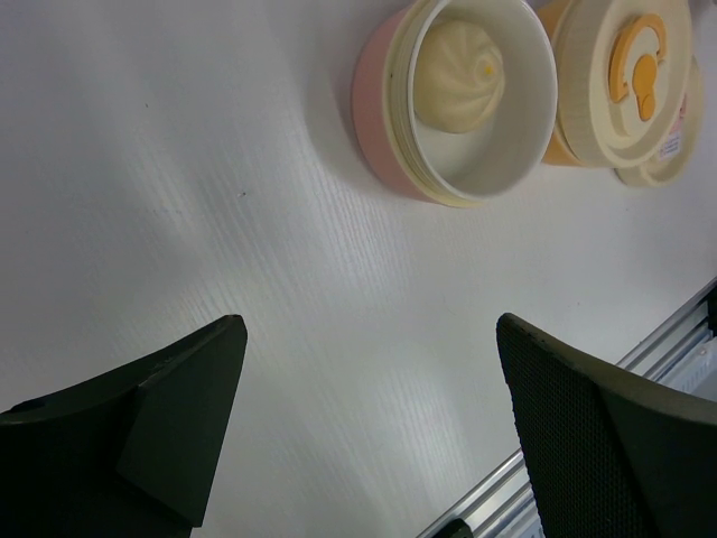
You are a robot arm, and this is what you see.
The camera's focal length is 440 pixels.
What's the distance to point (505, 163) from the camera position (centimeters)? About 26.5 cm.
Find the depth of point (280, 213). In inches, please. About 9.5 in.
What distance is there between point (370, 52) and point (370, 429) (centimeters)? About 23.8 cm.
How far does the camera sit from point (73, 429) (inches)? About 2.6 in.
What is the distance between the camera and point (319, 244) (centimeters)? About 25.8 cm.
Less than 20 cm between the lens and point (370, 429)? No.
